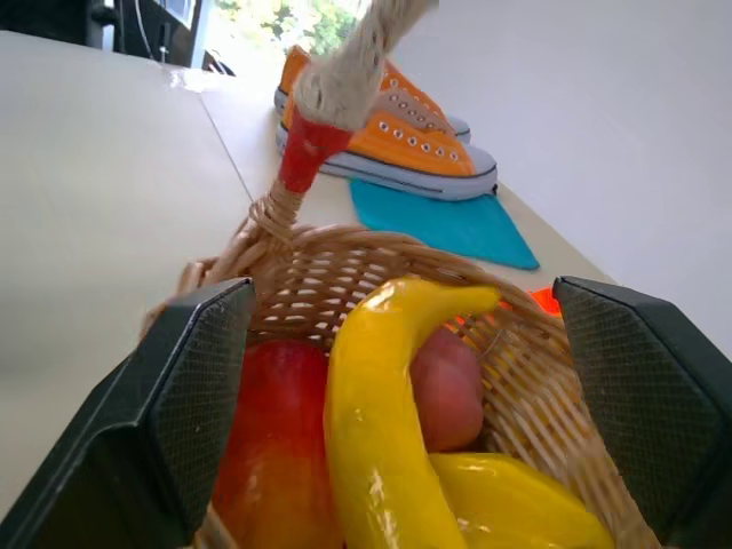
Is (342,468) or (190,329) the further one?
(342,468)

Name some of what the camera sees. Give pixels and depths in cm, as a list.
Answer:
- banana (383,424): 14.2 cm

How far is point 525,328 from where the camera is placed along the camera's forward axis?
0.775ft

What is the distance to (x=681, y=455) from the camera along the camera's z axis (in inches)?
2.46

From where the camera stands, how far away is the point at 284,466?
158 millimetres

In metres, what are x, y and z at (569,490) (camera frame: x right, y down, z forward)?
(0.094, 0.097, 0.201)

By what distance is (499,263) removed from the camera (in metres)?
0.500

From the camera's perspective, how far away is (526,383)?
238 millimetres

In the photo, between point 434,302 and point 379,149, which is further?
point 379,149

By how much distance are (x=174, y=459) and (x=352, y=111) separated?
11.5 cm

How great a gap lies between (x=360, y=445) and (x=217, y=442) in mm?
72

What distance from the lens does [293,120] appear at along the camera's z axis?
150mm

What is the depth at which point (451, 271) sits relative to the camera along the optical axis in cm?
22.9

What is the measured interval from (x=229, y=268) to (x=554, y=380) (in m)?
0.170

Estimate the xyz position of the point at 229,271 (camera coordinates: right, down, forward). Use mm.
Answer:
(-47, -1, 162)

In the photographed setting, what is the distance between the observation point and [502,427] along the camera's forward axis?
0.784 feet

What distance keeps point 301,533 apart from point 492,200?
559 millimetres

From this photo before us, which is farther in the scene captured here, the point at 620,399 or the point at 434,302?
the point at 434,302
